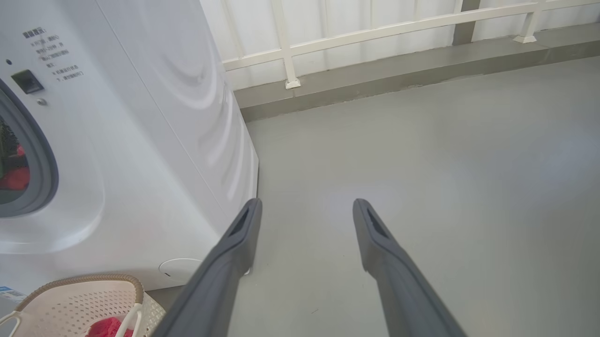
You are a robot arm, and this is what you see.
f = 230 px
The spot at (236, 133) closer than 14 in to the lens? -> No.
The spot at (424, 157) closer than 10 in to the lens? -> No.
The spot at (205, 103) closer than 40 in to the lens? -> Yes.
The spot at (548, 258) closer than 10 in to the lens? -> No.
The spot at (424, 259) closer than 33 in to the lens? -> Yes.
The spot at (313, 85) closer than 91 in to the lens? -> Yes.
